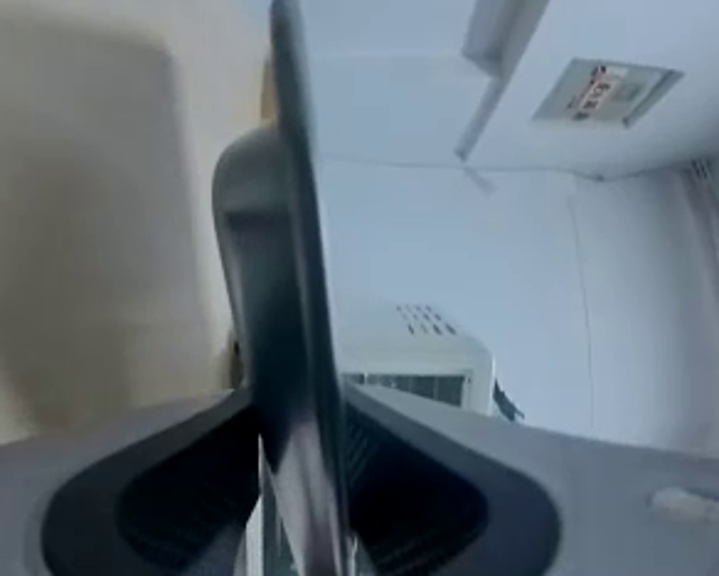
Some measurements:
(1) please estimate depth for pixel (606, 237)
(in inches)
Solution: It's 77.0 inches away.
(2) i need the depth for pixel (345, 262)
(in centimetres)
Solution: It's 188.0 centimetres away.
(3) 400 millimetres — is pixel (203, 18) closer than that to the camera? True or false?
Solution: true
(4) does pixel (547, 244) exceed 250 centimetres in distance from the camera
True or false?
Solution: false
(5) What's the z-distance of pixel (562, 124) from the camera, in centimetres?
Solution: Somewhere near 153.6 centimetres.
